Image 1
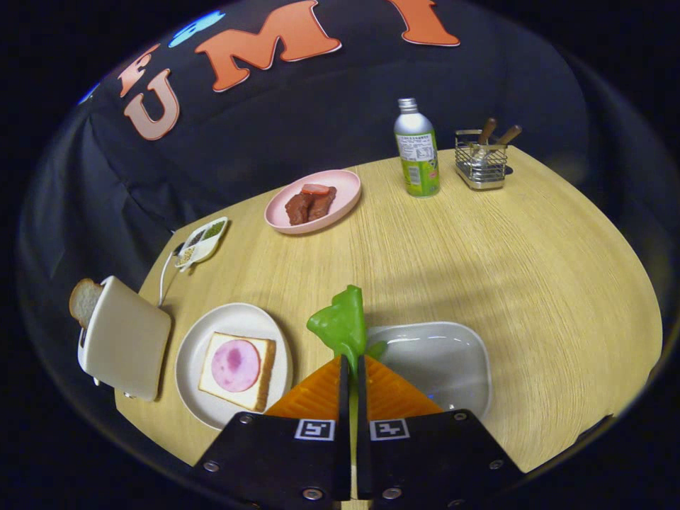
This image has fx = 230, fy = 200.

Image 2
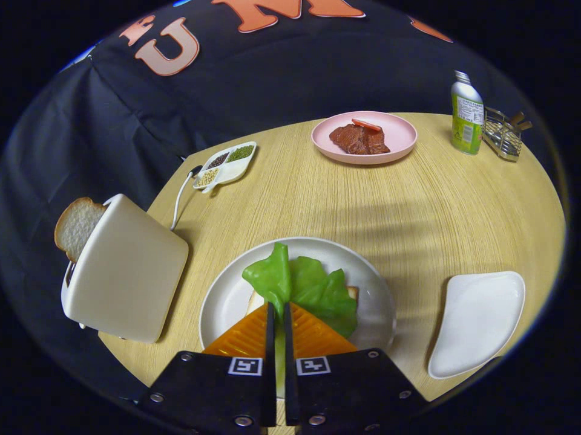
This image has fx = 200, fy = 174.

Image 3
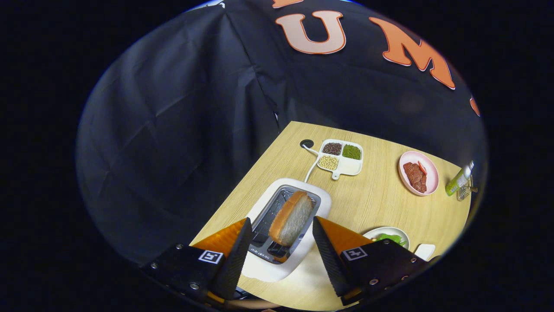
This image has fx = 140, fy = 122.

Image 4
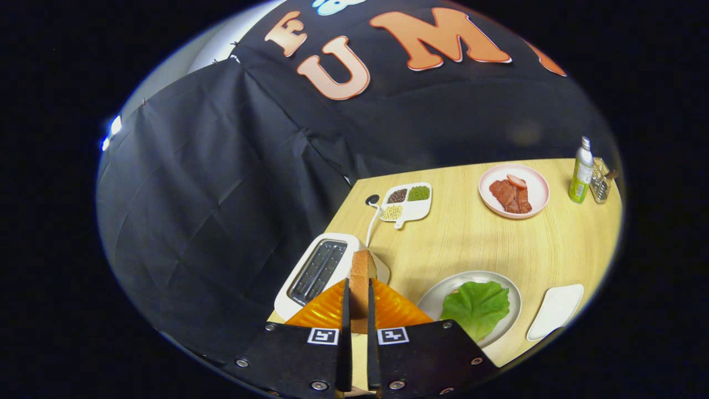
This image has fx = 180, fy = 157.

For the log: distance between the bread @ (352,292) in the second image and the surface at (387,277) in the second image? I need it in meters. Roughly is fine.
0.05 m

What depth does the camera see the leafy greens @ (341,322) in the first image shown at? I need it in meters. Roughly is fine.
0.16 m

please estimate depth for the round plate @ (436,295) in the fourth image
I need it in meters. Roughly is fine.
0.29 m

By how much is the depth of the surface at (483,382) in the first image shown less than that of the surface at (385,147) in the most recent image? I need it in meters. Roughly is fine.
0.67 m

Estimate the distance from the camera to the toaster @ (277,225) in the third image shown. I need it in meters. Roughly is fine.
0.15 m

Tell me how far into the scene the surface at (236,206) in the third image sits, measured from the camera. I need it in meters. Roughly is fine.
0.43 m

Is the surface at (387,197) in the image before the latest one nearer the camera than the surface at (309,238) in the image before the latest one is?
No

